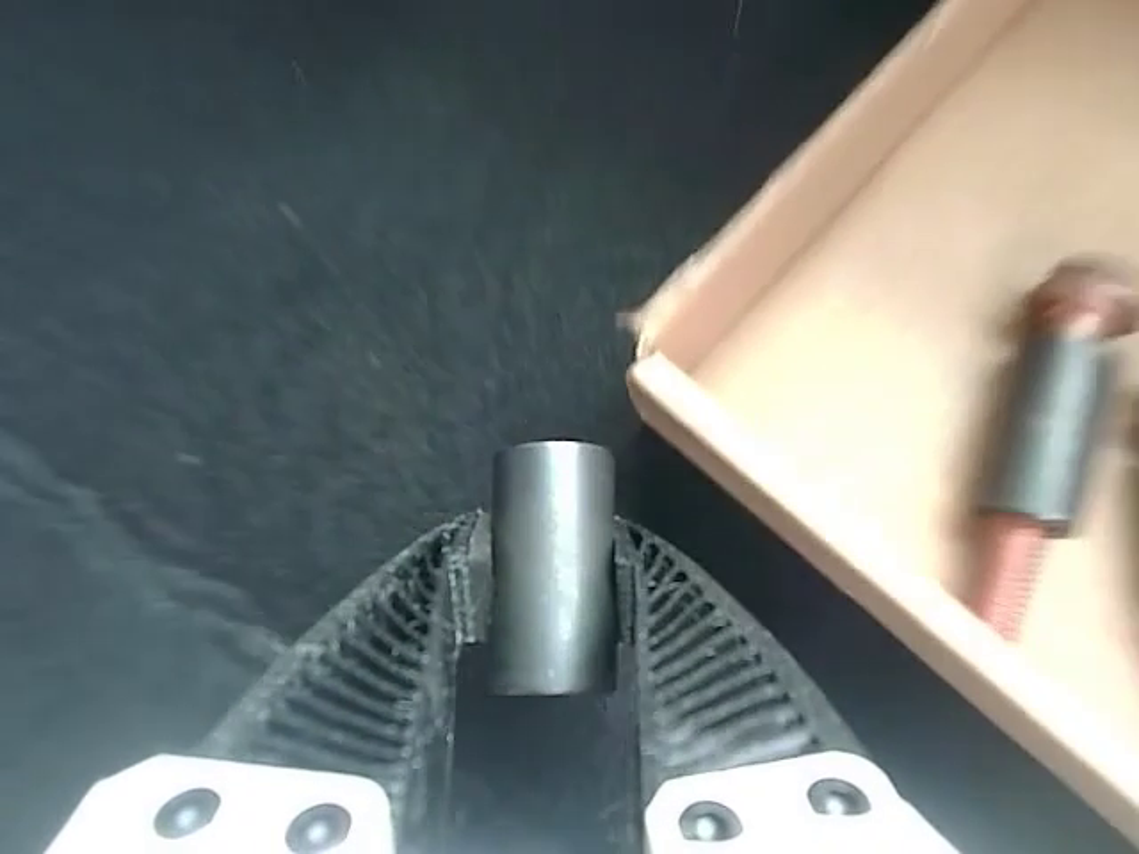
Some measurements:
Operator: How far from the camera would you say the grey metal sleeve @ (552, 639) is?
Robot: Somewhere near 12.0 cm.
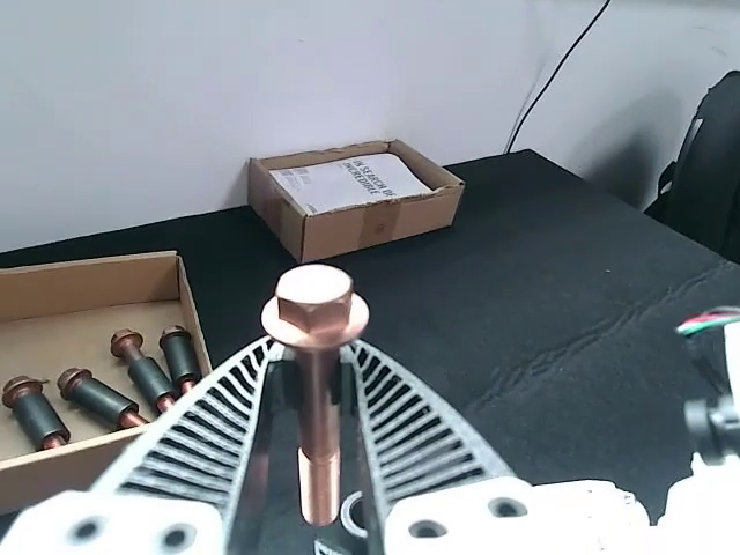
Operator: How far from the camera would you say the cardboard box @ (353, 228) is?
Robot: Somewhere near 49.5 cm.
